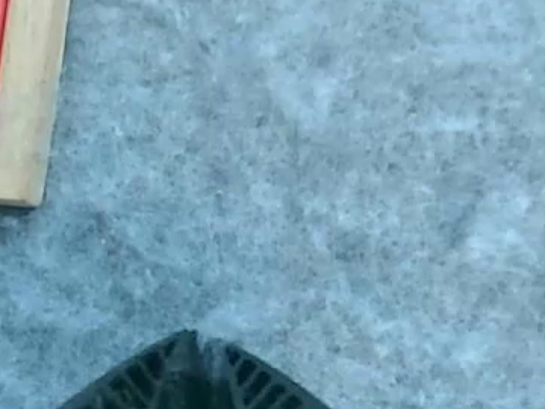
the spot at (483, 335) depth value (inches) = 5
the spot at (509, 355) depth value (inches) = 5
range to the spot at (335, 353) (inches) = 5
